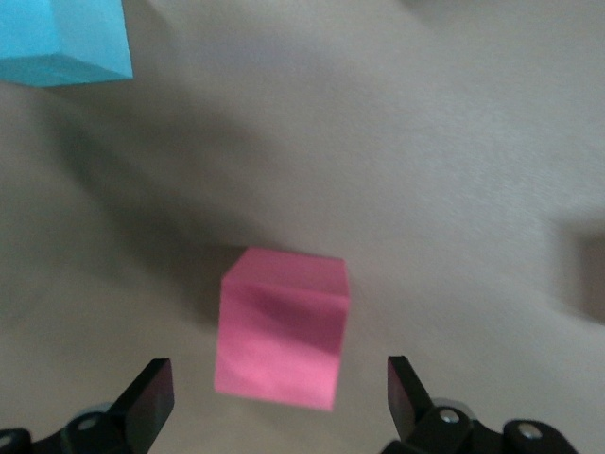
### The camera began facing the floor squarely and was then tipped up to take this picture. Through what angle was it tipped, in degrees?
Approx. 12°.

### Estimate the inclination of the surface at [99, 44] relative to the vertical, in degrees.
Approx. 0°.

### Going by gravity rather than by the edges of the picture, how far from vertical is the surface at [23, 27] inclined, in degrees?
Approx. 84°.

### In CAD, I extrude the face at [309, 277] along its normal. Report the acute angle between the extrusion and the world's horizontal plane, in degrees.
Approx. 1°.

